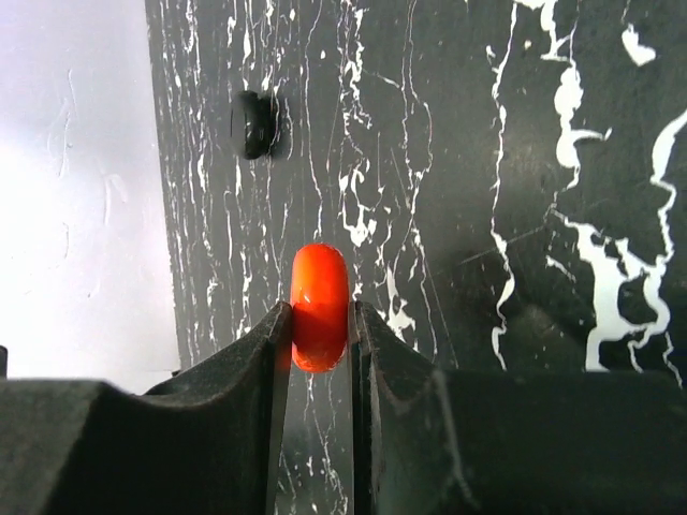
How much distance separates the camera from the point at x=592, y=255?
a: 7 centimetres
b: 12 centimetres
b
What's the distance from my viewpoint to the red puck at pixel x=320, y=281?
a: 14 centimetres
b: 9 centimetres
c: 5 centimetres
d: 3 centimetres
a
Depth reading at the point at x=349, y=136?
a: 39 centimetres
b: 22 centimetres
c: 69 centimetres
d: 122 centimetres
b
Relative to the camera, is the point at x=644, y=103 nearer than the point at x=251, y=267?
a: Yes
b: No
a
Guess how far the point at x=152, y=21 is from the lens.
a: 61 centimetres
b: 28 centimetres
c: 283 centimetres
d: 132 centimetres
a
